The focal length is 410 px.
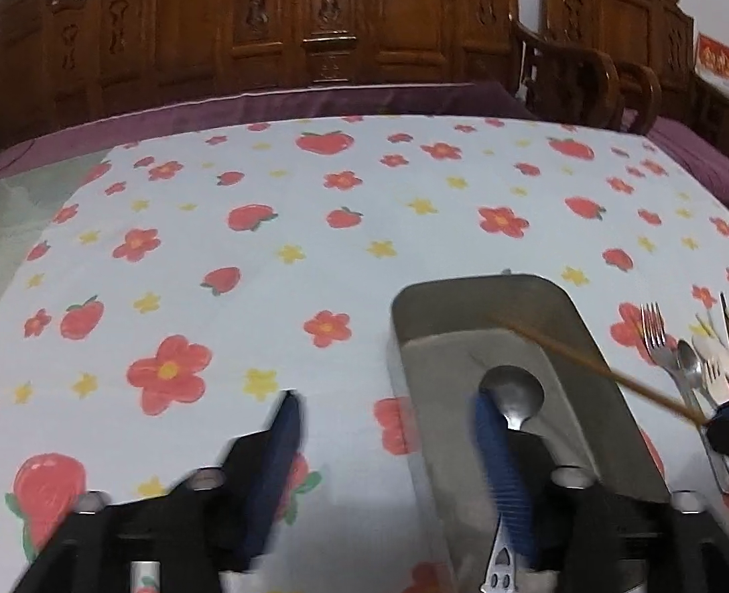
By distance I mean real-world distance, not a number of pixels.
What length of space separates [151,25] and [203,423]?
4.367 ft

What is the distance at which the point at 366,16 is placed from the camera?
1035mm

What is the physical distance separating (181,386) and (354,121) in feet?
1.606

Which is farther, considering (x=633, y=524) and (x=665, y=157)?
(x=665, y=157)

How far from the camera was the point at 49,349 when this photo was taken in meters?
0.287

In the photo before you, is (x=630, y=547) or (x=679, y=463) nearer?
(x=630, y=547)

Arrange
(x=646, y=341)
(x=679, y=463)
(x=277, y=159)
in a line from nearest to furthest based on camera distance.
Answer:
(x=679, y=463), (x=646, y=341), (x=277, y=159)

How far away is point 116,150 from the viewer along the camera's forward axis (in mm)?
585

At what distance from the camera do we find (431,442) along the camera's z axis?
0.237 metres

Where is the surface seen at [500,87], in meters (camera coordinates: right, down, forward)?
(0.410, -0.646, 1.105)

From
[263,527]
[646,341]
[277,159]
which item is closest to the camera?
[263,527]

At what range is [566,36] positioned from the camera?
1.065m

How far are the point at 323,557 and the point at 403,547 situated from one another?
0.044 meters

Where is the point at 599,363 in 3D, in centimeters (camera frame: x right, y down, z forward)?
(14.1, 4.1, 21.8)

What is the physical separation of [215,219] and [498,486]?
39.8 centimetres

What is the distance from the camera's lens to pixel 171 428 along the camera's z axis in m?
0.244

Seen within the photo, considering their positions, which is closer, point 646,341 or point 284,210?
point 646,341

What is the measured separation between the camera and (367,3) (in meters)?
1.014

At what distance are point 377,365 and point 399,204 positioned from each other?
0.206 m

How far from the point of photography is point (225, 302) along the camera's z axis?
32.7 cm

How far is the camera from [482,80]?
3.747ft

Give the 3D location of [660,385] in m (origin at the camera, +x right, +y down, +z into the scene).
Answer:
(0.232, 0.071, 0.257)

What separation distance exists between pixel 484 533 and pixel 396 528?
4.9 centimetres
